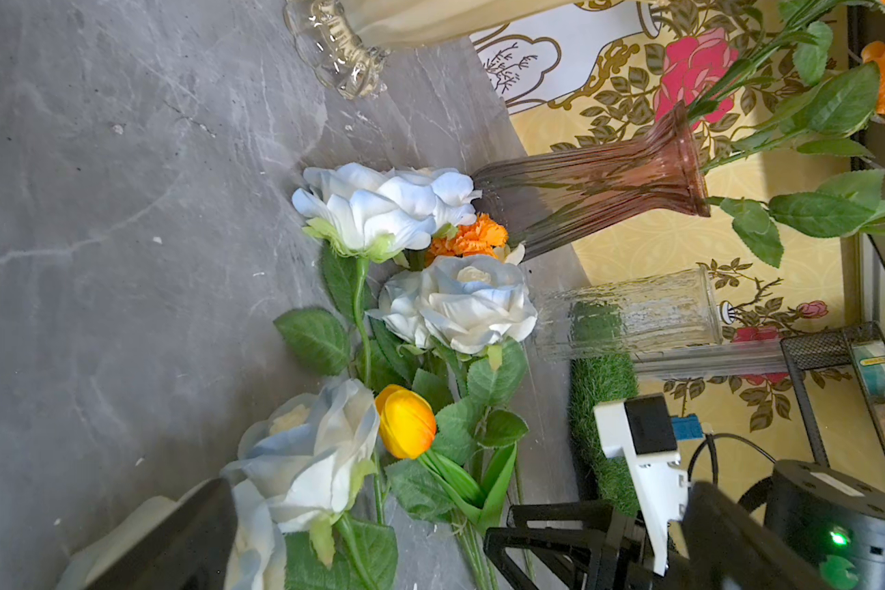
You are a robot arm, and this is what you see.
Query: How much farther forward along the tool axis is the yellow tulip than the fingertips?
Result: 5.3 inches
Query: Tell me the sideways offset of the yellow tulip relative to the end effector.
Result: left 1.1 inches
